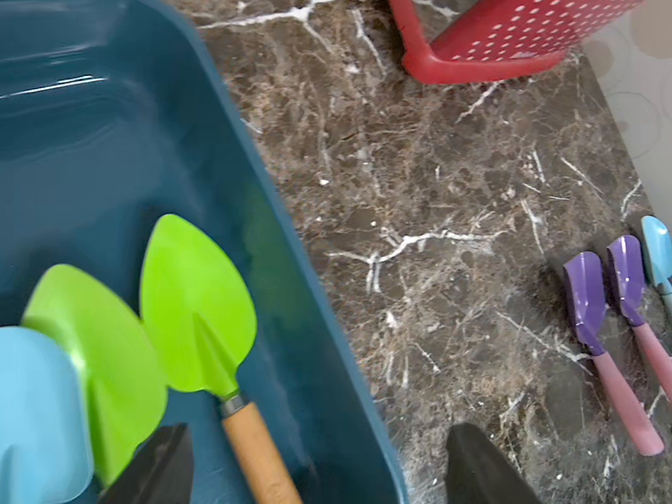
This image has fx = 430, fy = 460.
[request] Say whether the point at (619, 185) sits closer to the lens than the point at (480, 188) does. Reply YES or NO.
[reply] NO
[request] between the point at (577, 168) and the point at (465, 33) which is further from camera
Reply in plain English.
[reply] In terms of distance to the camera, between the point at (577, 168) and the point at (465, 33) the larger belongs to the point at (577, 168).
[request] Given the point at (638, 71) and the point at (100, 481), return the one farther from the camera. Reply in plain English.
[reply] Of the two, the point at (638, 71) and the point at (100, 481), the farther is the point at (638, 71).
[request] What distance is the point at (177, 287) from the camera at? Give it in mm. Roughly is fine. Reply in plain English.
[reply] Looking through the camera, the point at (177, 287) is about 269 millimeters away.
[request] The point at (100, 481) to the point at (177, 287), how far? Give it in mm. Roughly is fine. Reply in plain English.
[reply] distance from the point at (100, 481) to the point at (177, 287) is roughly 103 millimeters
